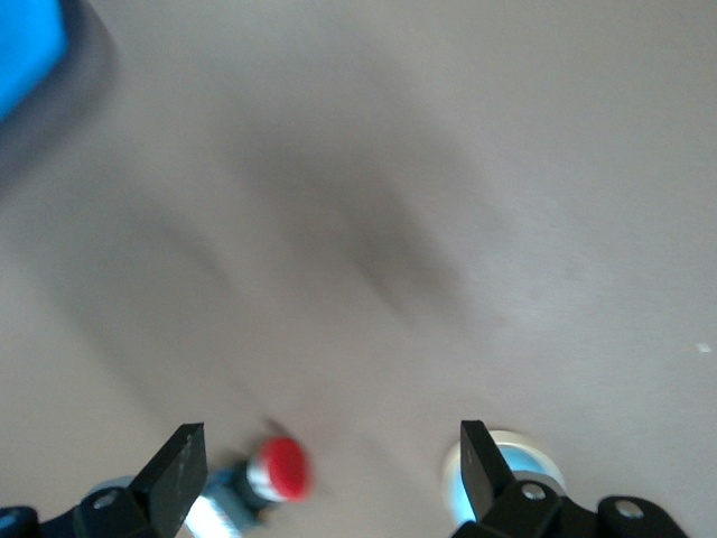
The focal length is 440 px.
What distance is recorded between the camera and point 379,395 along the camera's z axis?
26.6cm

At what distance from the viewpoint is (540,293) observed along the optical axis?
24.2 centimetres

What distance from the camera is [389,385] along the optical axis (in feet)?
0.864

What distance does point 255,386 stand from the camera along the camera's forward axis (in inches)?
10.91

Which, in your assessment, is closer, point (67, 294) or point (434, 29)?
point (434, 29)

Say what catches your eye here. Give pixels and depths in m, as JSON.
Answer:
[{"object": "red push button", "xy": [277, 469], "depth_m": 0.254}]

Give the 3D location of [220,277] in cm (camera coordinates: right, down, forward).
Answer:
(-8.8, 0.4, 26.9)

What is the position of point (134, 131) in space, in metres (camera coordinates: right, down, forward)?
(-0.138, -0.085, 0.263)

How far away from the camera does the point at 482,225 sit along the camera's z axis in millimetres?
241

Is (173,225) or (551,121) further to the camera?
(173,225)

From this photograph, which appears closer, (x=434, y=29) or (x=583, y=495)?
(x=434, y=29)

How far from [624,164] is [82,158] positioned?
0.318m

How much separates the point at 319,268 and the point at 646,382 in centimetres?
19.6

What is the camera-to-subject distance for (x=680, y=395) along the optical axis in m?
0.239

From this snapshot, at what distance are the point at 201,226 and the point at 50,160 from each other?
10.9 cm

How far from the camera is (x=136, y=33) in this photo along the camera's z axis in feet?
0.830

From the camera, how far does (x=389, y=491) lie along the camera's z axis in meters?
0.275

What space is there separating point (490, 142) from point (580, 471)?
19.8cm
